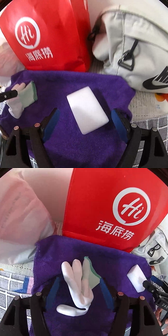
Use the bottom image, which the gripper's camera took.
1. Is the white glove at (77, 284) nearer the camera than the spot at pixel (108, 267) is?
yep
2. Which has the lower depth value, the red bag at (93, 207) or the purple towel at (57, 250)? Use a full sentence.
Depth-wise, of the red bag at (93, 207) and the purple towel at (57, 250), the nearer is the red bag.
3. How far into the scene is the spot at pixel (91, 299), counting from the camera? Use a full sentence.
From the lens, the spot at pixel (91, 299) is about 0.107 meters away.
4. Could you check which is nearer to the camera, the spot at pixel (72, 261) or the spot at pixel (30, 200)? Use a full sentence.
Of the spot at pixel (72, 261) and the spot at pixel (30, 200), the one in front from the camera's view is the spot at pixel (30, 200).
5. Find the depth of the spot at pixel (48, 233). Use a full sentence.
The spot at pixel (48, 233) has a depth from the camera of 0.152 meters.
